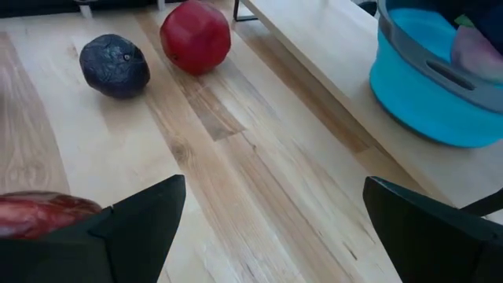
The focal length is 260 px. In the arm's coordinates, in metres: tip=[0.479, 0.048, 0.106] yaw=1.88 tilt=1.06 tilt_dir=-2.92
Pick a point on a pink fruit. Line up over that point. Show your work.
Pink fruit: at (481, 52)
Where the gripper would land: (244, 261)
Error right in the picture ≈ 0.173 m
Error up in the picture ≈ 0.131 m
Picture right, in the arm's axes = (cos(yaw), sin(yaw)) = (cos(1.88), sin(1.88)) = (-0.304, 0.953)
Picture up, in the arm's axes = (-sin(yaw), cos(yaw)) = (-0.953, -0.304)
Move = error right × picture right + error up × picture up = 0.173 × (-0.304, 0.953) + 0.131 × (-0.953, -0.304) = (-0.177, 0.125) m
New position = tip + move = (0.479, 0.048) + (-0.177, 0.125) = (0.302, 0.173) m
Distance to move = √((-0.177)² + 0.125²) = 0.217 m
Lined up to begin with (within 0.02 m)? 0.217 ≥ 0.02, so no
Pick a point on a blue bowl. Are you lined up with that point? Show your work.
Blue bowl: at (449, 119)
Where the gripper would land: (244, 261)
Error right in the picture ≈ 0.159 m
Error up in the picture ≈ 0.093 m
Picture right, in the arm's axes = (cos(yaw), sin(yaw)) = (cos(1.88), sin(1.88)) = (-0.304, 0.953)
Picture up, in the arm's axes = (-sin(yaw), cos(yaw)) = (-0.953, -0.304)
Move = error right × picture right + error up × picture up = 0.159 × (-0.304, 0.953) + 0.093 × (-0.953, -0.304) = (-0.137, 0.123) m
New position = tip + move = (0.479, 0.048) + (-0.137, 0.123) = (0.342, 0.171) m
Distance to move = √((-0.137)² + 0.123²) = 0.184 m
Lined up (within 0.02 m)? 0.184 ≥ 0.02, so no
